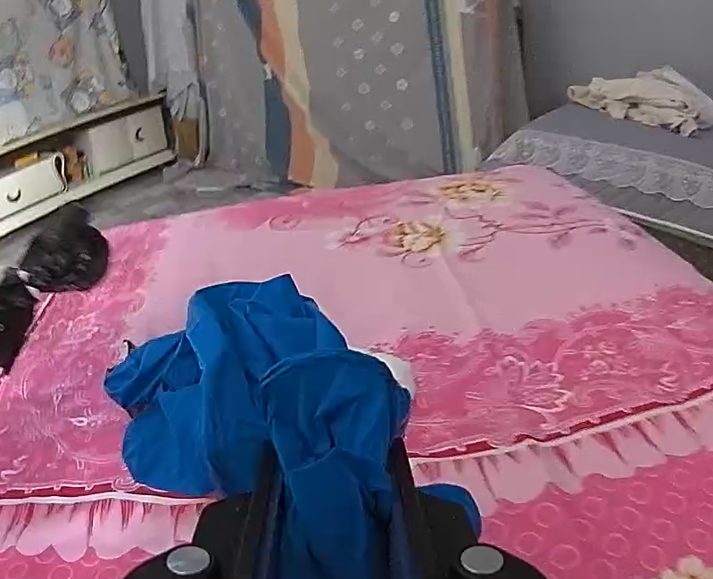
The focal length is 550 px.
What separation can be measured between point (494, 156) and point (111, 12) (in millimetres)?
2412

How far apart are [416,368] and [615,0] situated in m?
2.16

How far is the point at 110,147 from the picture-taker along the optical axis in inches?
106.78

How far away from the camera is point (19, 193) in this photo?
232.9cm

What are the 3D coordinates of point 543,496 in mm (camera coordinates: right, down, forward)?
(102, 110, 269)

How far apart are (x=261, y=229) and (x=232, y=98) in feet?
7.35

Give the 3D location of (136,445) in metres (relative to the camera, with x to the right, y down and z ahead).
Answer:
(-0.057, 0.040, 0.131)

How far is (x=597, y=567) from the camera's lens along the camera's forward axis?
0.22 m

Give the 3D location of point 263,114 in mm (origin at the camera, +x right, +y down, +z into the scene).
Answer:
(-443, -851, 2543)

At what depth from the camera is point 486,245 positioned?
0.55 metres

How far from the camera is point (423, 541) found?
0.272 feet

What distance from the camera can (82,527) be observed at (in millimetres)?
269

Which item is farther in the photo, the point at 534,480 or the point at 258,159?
the point at 258,159

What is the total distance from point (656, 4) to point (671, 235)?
1.18 m

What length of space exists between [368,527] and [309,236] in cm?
52.0

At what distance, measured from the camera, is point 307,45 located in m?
2.23

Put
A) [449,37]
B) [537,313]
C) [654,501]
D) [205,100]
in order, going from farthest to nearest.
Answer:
1. [205,100]
2. [449,37]
3. [537,313]
4. [654,501]

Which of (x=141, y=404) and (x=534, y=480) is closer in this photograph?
(x=141, y=404)

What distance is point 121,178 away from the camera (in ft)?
9.05

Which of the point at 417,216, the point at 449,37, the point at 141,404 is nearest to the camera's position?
the point at 141,404

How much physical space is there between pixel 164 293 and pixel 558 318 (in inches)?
14.29

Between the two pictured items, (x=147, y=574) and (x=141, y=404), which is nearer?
(x=147, y=574)

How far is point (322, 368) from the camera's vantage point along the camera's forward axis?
0.379ft
